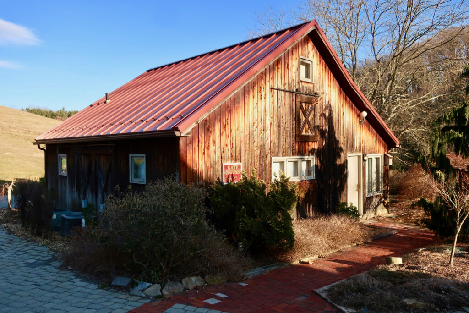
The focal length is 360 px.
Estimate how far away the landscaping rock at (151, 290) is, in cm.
595.7
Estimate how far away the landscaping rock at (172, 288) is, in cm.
609.0
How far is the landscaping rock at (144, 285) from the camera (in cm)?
609.8
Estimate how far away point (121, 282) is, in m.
6.293
